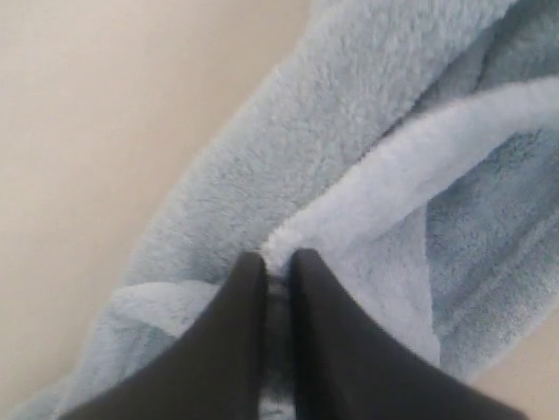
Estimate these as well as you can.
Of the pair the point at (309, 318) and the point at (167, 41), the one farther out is the point at (167, 41).
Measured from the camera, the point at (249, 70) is 21.8 centimetres away.
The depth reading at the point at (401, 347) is 7.8 centimetres.
